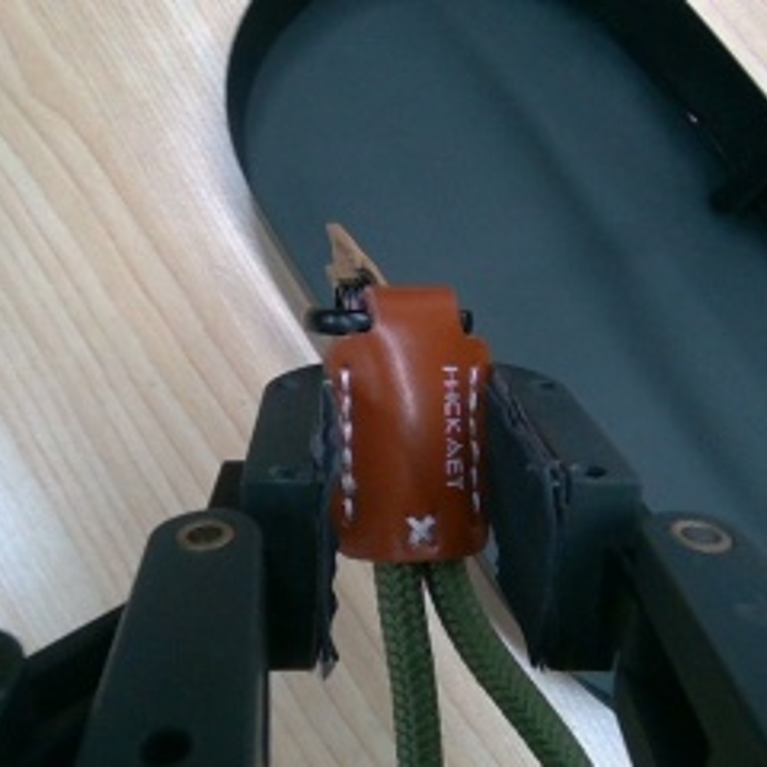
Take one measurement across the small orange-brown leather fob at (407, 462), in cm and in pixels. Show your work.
Real size ≈ 3.8 cm
Endpoints: (407, 289), (407, 560)
Size in the image = 560 - 289 = 271 px
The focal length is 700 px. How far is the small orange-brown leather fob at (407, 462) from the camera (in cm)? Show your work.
Depth = focal length · real size / size in the image = 700 · 3.8 / 271 = 9.8 cm
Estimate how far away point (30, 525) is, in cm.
22.7
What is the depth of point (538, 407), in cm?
8.9
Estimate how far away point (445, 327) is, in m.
0.10
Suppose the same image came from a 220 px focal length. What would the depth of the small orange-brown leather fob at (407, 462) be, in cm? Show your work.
Depth = focal length · real size / size in the image = 220 · 3.8 / 271 = 3.1 cm
